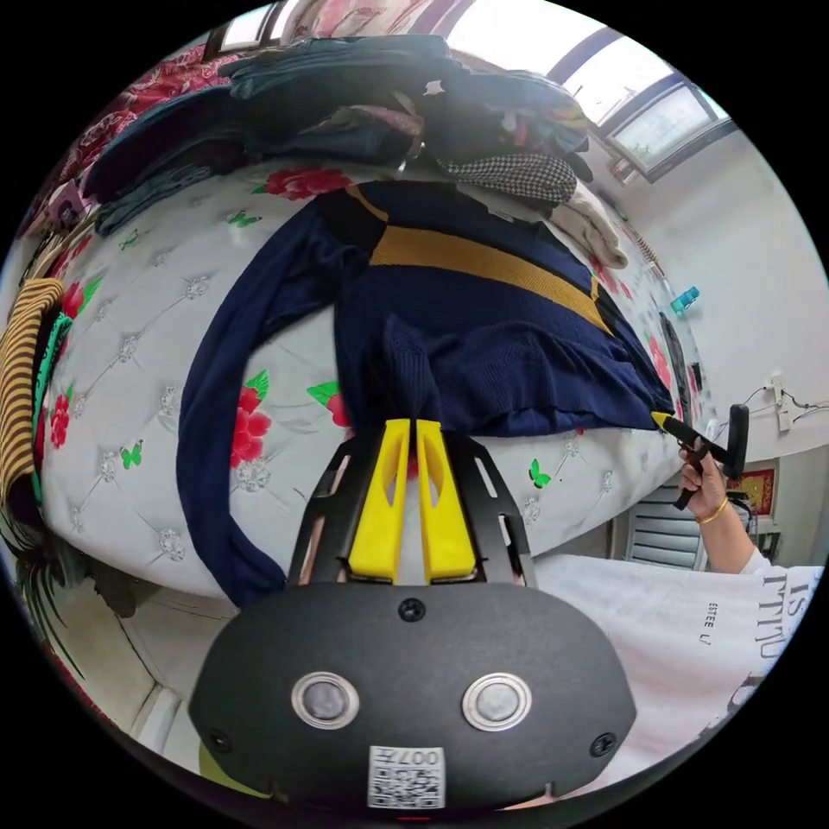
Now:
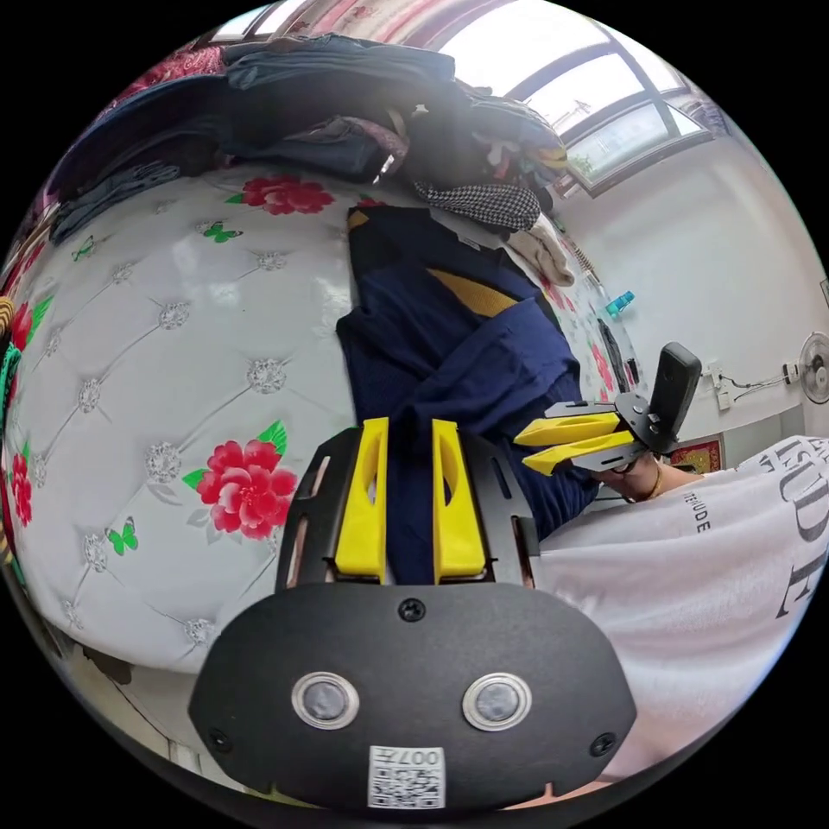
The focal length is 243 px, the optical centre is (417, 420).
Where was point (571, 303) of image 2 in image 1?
[627, 290]
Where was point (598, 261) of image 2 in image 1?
[662, 252]
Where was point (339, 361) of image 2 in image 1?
[330, 321]
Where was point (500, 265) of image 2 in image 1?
[537, 238]
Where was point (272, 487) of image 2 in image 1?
[248, 427]
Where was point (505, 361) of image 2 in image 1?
[524, 332]
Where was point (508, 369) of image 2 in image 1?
[527, 340]
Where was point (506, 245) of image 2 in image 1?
[548, 221]
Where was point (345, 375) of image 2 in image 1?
[333, 334]
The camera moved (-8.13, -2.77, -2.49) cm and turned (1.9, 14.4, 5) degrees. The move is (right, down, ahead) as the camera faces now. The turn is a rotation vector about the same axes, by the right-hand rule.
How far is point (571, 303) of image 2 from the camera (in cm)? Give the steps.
Same point in image 1: (627, 290)
Lens distortion: too large to triangulate
Depth ≈ 78.9 cm
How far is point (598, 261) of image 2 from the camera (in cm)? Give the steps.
Same point in image 1: (662, 252)
Lens distortion: too large to triangulate
Depth ≈ 136.7 cm
